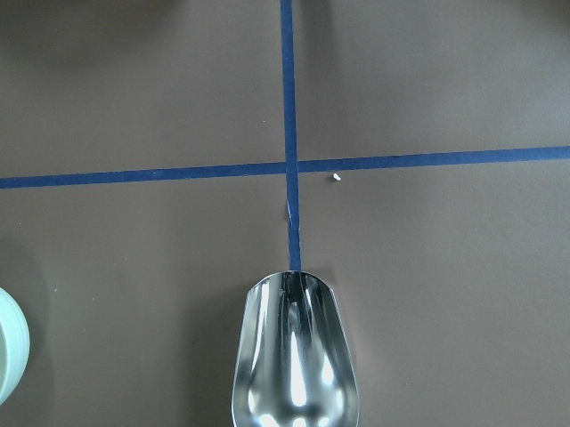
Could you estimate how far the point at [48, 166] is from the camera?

38.1cm

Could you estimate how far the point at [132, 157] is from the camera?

37.2cm

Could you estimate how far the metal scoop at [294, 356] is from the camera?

33.0cm

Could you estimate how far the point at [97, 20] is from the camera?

37.6cm

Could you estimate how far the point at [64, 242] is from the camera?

37.9cm

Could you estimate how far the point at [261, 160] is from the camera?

35.9cm

